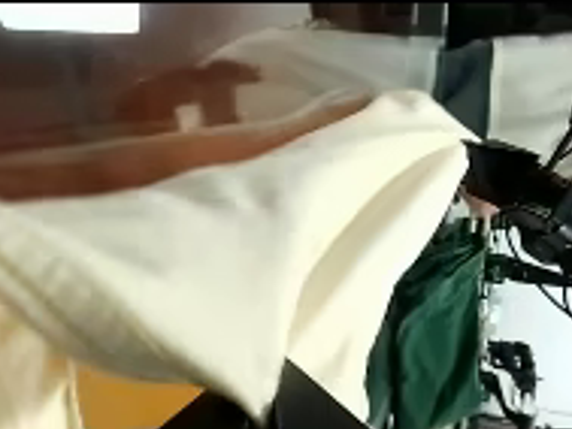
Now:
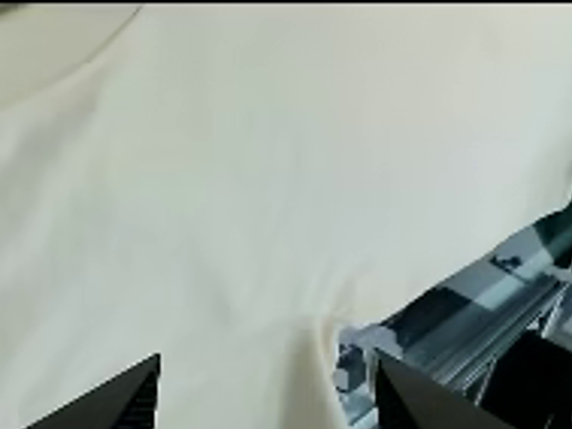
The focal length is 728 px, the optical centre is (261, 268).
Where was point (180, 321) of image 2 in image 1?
out of view
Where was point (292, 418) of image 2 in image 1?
out of view
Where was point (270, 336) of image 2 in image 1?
out of view
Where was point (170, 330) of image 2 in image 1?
out of view
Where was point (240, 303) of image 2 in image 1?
out of view
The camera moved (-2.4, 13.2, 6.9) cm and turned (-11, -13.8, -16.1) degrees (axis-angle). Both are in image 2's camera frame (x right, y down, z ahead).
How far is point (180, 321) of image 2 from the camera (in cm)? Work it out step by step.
In image 1: out of view, so can't triangulate
Depth ≈ 30.4 cm
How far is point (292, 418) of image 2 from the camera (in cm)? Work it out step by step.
In image 1: out of view, so can't triangulate
Depth ≈ 42.5 cm
